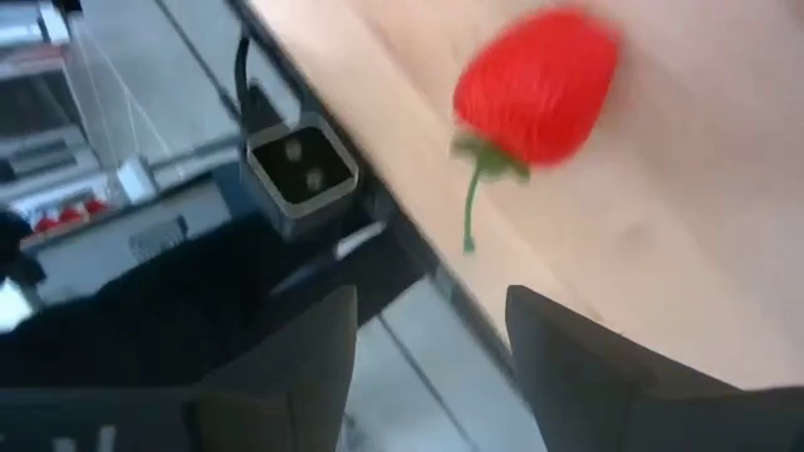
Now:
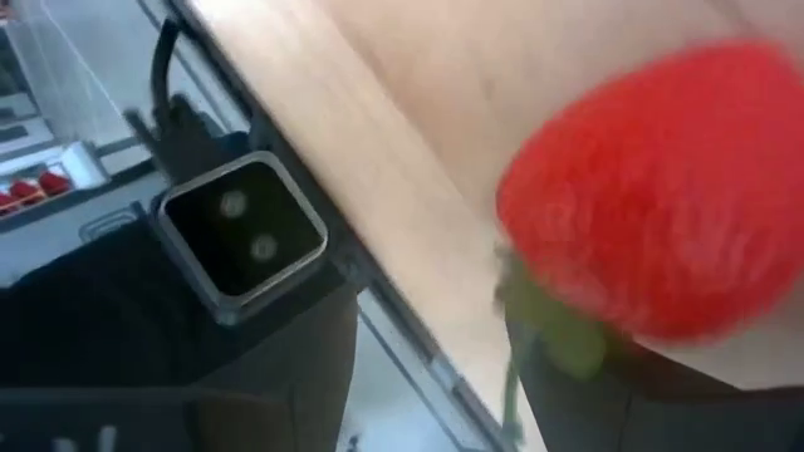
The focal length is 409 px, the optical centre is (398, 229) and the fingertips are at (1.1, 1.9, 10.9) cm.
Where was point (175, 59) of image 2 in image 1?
[248, 60]
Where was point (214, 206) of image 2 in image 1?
[282, 153]
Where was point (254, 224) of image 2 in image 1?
[308, 162]
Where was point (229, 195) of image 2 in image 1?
[291, 147]
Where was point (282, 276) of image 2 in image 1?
[326, 196]
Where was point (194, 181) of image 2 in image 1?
[268, 136]
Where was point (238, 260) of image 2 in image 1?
[298, 185]
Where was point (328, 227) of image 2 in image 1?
[358, 167]
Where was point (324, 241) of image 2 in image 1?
[355, 177]
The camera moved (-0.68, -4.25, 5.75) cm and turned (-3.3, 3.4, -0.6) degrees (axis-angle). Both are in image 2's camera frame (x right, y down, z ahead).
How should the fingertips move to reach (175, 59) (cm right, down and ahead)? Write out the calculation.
Same point in image 1: (248, 60)
Lens distortion: small
Corrected for the turn = (248, 60) rotated by (3.3, -3.4, 0.6) degrees = (217, 25)
Parallax in x = 217 - 175 = 42 px
Pixels from centre = 217 - 398 = -181 px
Depth = (focal length × move right - pixels from centre × move ahead) / parallax = (409 × (-0.68) - (-181) × 5.75) / 42 = (-278.12 - (-1040.75)) / 42 = 762.63 / 42 = 18.2 cm
Right of the camera ≈ -10.1 cm
Down from the camera ≈ -7.6 cm
From the fingertips = (right, down, depth) - fingertips = (-10.1, -7.6, 18.2) - (1.1, 1.9, 10.9) = (-11.2, -9.5, 7.3) cm
Would closing now pinch that exact spot? no
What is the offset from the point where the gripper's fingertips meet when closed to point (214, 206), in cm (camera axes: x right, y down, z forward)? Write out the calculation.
Same point in image 1: (282, 153)
Lens distortion: small
Corrected for the turn = (282, 153) rotated by (3.3, -3.4, 0.6) degrees = (255, 125)
Parallax in y = 125 - 206 = -81 px
Pixels from centre = 125 - 229 = -104 px
Depth = (focal length × move down - pixels from centre × move ahead) / parallax = (409 × (-4.25) - (-104) × 5.75) / (-81) = (-1738.25 - (-598)) / (-81) = -1140.25 / (-81) = 14.1 cm
Right of the camera = (x - centre x) × depth / focal length = (214 - 398) × 14.1 / 409 = -6.3 cm
Down from the camera = (y - centre y) × depth / focal length = (206 - 229) × 14.1 / 409 = -0.8 cm
From the fingertips = (right, down, depth) - fingertips = (-6.3, -0.8, 14.1) - (1.1, 1.9, 10.9) = (-7.4, -2.7, 3.2) cm
Would closing now pinch that exact spot? no
